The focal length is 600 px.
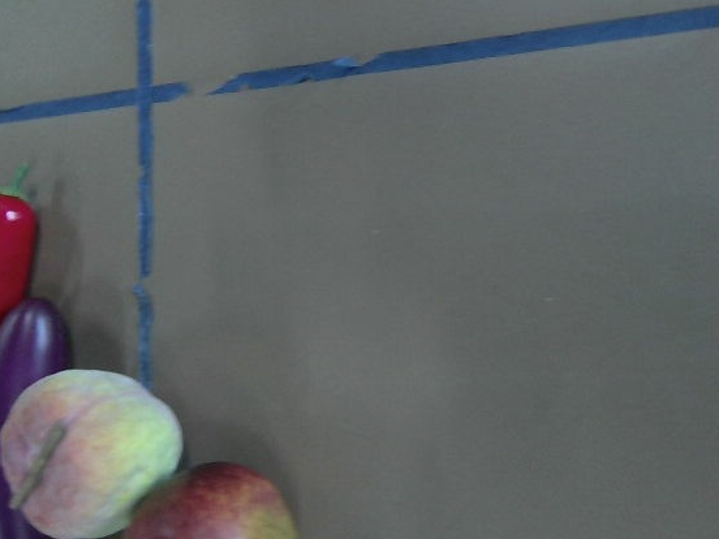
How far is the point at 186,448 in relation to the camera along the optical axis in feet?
1.080

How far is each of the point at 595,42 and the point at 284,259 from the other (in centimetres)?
18.6

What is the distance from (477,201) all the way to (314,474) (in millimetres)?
160

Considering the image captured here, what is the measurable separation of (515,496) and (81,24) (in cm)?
36.1

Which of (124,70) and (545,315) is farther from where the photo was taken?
(124,70)

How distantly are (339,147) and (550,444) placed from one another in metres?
0.178

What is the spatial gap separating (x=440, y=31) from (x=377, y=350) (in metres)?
0.164

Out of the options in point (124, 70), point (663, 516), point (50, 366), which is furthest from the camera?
point (124, 70)

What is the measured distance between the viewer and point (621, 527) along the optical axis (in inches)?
10.45

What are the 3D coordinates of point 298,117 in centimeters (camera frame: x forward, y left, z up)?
(32.1, 3.2, 8.1)

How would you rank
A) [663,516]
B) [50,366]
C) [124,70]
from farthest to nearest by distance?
[124,70]
[50,366]
[663,516]

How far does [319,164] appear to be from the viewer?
0.316 meters

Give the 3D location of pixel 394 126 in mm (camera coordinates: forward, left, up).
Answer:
(305, -18, 73)

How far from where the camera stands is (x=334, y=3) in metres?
0.319

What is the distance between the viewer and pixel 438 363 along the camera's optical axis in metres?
0.293

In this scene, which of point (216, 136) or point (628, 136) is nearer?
point (628, 136)

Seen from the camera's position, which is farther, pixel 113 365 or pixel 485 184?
pixel 113 365

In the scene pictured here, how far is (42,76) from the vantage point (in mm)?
373

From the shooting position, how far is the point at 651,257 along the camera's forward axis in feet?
0.875

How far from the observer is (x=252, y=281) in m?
0.324

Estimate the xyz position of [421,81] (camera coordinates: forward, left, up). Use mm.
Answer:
(303, -31, 95)

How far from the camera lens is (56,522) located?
27.2 centimetres

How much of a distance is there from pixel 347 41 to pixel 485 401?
7.76 inches
